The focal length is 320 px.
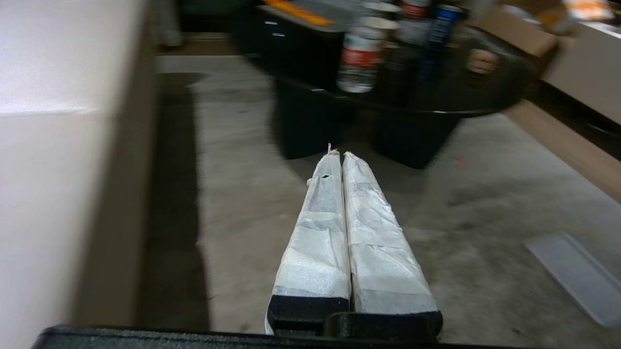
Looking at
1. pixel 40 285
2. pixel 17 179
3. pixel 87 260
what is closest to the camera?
pixel 40 285

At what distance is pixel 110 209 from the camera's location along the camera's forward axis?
0.47m

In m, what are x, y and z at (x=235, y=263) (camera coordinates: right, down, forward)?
(-0.201, 0.220, 0.836)

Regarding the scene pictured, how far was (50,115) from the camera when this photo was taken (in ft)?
1.73

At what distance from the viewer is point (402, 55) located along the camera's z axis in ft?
2.95

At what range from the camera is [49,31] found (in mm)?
731

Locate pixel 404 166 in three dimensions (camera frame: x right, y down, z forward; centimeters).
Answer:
(36.2, -6.0, 121.9)

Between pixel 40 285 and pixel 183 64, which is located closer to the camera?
pixel 40 285

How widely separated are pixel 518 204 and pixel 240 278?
3.324ft

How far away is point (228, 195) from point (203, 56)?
1.04 meters

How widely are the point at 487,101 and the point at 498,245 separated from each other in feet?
1.63

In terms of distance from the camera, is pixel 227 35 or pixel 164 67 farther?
pixel 164 67

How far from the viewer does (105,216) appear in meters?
0.45

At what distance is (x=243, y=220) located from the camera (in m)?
0.94

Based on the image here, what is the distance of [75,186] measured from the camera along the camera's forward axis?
0.42m

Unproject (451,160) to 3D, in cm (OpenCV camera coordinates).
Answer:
(57.9, -8.8, 128.9)

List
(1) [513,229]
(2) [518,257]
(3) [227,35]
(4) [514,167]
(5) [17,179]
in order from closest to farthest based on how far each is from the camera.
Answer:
1. (5) [17,179]
2. (3) [227,35]
3. (2) [518,257]
4. (1) [513,229]
5. (4) [514,167]

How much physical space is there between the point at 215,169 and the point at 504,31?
6.395ft

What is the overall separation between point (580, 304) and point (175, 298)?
1087 mm

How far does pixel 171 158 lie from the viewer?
109.3cm

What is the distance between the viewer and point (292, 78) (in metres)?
0.70

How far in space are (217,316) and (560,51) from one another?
2.11 m

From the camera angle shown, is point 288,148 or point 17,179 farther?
point 288,148
